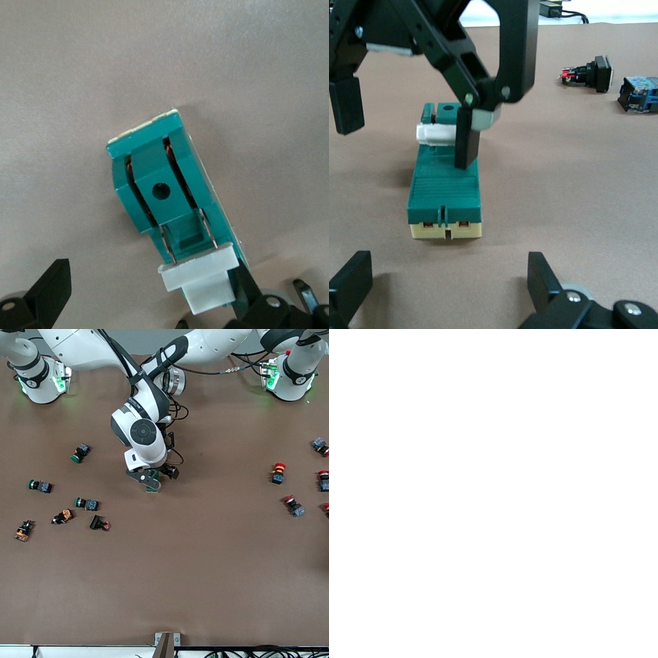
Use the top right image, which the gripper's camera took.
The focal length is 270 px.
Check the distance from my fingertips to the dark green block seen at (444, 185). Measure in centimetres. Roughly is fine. 5
